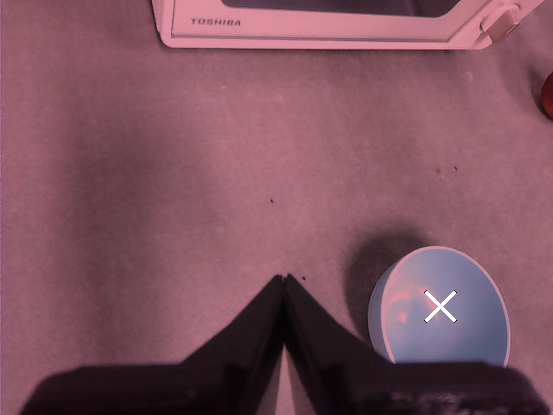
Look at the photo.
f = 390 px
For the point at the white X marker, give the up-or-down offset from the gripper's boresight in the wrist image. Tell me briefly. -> A correction of 0.142 meters down.
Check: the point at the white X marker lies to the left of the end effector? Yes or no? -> No.
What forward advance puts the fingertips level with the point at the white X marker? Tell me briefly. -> 0.205 meters in the pointing direction.
